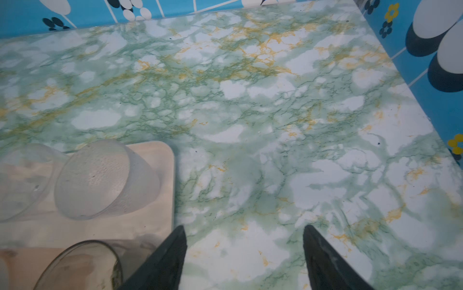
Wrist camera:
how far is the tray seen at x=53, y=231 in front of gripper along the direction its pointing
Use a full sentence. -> Ignoring sideways offset, the tray seen at x=53, y=231 is ahead of the fingertips along the tool axis by 3.2 inches.
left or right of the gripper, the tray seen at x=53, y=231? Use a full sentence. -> In this image, the tray seen at x=53, y=231 sits on the gripper's left.
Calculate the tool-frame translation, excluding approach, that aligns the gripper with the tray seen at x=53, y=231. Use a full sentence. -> To line the gripper up with the tray seen at x=53, y=231 in its own frame, it should move 9.8 inches left and 4.2 inches down.
